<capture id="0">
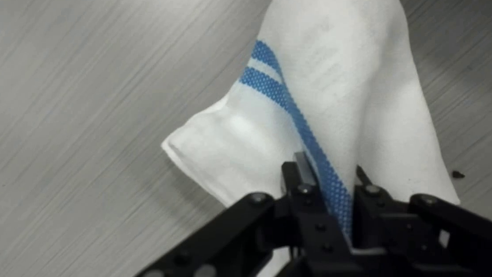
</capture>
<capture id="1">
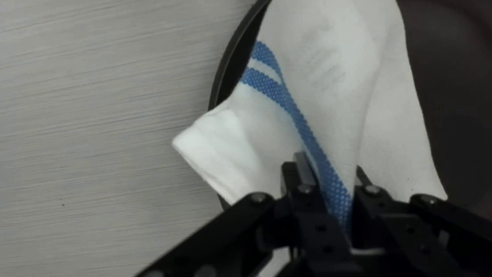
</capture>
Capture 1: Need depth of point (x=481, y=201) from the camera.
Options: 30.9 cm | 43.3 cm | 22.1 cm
30.9 cm
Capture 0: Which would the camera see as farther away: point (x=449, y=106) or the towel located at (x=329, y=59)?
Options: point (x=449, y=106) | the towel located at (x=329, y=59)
point (x=449, y=106)
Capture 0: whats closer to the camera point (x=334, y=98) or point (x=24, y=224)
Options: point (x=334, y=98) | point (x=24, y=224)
point (x=334, y=98)
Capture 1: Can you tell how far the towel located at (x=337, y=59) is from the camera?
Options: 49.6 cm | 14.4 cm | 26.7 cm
14.4 cm
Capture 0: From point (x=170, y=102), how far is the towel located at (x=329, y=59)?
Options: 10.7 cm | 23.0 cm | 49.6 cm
10.7 cm
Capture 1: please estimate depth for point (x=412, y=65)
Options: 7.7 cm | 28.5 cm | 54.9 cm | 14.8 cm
28.5 cm
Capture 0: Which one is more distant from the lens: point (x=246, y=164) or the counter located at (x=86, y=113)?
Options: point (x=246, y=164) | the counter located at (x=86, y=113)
the counter located at (x=86, y=113)
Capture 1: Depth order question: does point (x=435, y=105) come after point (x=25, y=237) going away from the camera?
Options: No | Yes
No
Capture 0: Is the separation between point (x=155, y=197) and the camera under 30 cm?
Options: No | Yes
Yes
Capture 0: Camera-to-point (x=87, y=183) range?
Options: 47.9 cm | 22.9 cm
22.9 cm
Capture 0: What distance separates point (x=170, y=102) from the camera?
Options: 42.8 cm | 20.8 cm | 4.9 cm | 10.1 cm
20.8 cm
